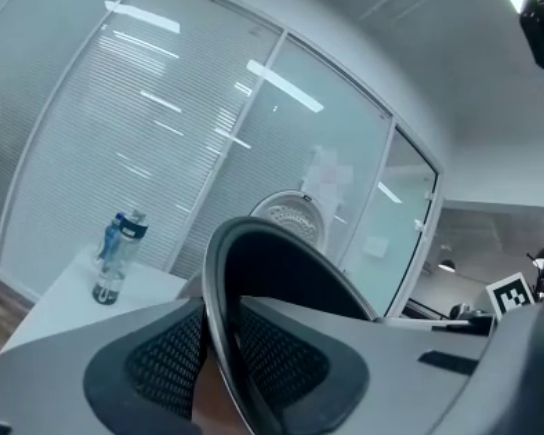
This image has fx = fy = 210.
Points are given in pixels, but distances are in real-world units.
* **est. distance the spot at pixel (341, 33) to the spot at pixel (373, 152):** 1.00 meters
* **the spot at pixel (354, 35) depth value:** 1.39 meters
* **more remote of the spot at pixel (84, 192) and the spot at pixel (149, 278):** The spot at pixel (84, 192)
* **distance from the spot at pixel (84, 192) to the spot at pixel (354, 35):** 2.31 meters
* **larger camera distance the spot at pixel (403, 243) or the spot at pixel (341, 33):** The spot at pixel (403, 243)
